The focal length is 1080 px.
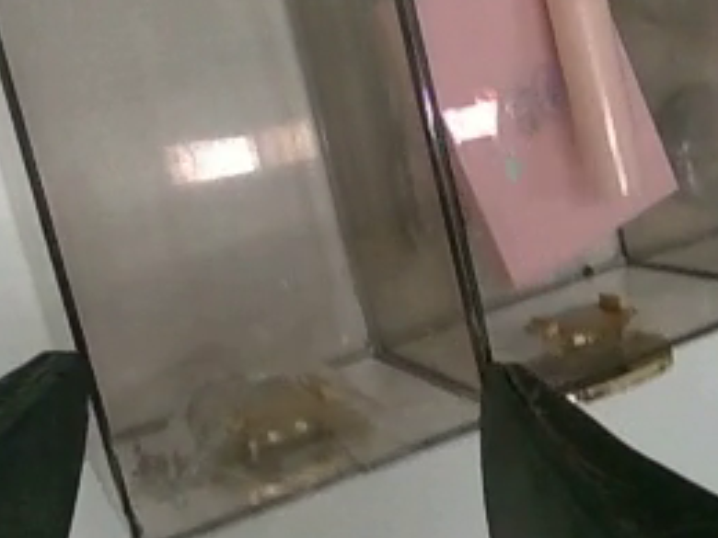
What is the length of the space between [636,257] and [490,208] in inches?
2.83

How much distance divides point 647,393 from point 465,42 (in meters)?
0.13

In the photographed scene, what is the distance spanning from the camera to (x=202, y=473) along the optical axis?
0.22 meters

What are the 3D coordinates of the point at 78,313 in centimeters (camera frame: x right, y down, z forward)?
(-6.5, 1.0, 25.0)

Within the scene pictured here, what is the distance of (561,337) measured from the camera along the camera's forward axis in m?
0.26

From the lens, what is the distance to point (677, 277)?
281mm

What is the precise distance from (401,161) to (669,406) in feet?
0.45

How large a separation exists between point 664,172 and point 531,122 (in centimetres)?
4.0

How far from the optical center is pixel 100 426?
24.2 centimetres

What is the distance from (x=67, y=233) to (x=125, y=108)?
32 mm

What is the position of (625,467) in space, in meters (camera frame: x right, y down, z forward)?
(0.025, 0.019, 0.103)

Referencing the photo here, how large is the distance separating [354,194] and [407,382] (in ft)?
0.16

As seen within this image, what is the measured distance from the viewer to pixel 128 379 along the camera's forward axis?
0.839 ft

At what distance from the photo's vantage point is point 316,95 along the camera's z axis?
0.27 m

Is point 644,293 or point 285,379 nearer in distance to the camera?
point 285,379

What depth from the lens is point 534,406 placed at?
0.401ft

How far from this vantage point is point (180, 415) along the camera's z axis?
25.2cm

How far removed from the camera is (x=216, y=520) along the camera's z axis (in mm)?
200

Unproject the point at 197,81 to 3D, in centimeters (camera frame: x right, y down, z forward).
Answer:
(-3.9, -4.5, 25.6)
